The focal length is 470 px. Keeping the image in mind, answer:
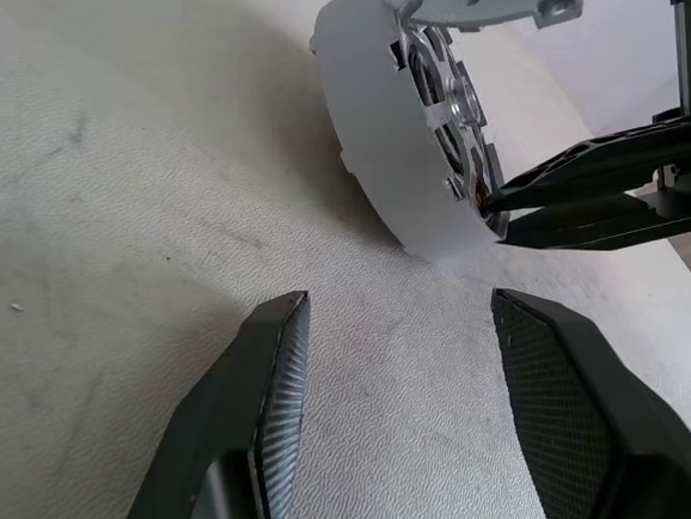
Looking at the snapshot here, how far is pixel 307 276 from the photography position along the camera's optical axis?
0.414ft

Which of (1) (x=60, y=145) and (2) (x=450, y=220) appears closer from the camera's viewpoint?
(1) (x=60, y=145)

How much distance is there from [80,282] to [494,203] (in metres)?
0.125

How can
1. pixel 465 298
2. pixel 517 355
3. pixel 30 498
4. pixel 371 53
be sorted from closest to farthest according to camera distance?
pixel 30 498, pixel 517 355, pixel 371 53, pixel 465 298

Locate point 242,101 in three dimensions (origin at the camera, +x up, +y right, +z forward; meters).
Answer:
(0.049, -0.032, 0.146)

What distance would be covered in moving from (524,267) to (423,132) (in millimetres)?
121

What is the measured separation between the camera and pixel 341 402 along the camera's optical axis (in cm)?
11.2

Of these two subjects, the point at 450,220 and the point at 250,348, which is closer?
the point at 250,348

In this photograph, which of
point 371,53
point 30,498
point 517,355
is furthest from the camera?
point 371,53

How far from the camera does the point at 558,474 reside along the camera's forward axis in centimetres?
7.2

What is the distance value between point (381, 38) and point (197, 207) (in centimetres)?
6.6

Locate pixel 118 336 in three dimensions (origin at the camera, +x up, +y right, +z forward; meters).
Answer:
(-0.014, -0.042, 0.087)

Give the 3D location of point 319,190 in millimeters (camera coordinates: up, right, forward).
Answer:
(21, -8, 148)

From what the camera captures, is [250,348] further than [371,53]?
No

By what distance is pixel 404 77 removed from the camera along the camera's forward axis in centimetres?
12.4

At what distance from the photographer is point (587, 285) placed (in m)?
0.264

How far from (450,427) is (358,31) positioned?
4.46 inches

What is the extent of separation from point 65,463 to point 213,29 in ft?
0.444

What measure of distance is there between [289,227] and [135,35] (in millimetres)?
68

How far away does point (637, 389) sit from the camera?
6.3 centimetres

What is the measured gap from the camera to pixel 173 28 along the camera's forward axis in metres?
0.142

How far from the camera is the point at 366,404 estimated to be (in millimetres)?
117

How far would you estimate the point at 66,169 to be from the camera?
0.322 ft
